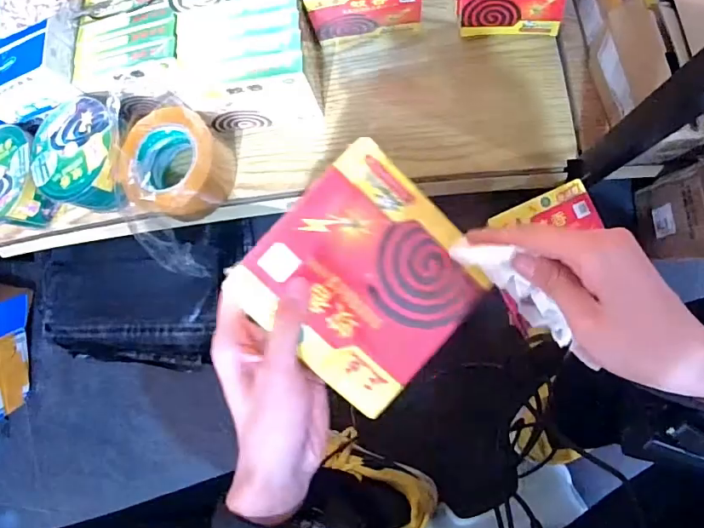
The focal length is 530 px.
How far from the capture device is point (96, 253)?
79.8 centimetres

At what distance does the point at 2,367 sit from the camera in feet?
2.404

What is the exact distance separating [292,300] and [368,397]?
81 mm

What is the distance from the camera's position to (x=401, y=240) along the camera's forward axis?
0.342 m

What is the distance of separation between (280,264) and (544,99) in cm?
46.0

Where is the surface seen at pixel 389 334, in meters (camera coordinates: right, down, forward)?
(0.025, 0.046, 0.343)

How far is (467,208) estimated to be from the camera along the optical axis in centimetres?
66.4

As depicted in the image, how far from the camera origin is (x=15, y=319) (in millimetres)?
761

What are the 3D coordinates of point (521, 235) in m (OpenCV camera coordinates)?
(0.101, -0.018, 0.301)

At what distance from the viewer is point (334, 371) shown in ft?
1.092

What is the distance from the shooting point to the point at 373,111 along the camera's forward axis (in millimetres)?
645

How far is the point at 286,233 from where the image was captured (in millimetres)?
330

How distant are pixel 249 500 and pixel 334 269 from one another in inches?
6.16

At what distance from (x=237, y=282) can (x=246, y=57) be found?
0.987 ft

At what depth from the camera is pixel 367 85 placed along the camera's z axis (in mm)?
644

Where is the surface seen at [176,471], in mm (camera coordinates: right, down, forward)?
(-295, 335, 781)

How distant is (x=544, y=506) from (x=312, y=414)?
0.449 m
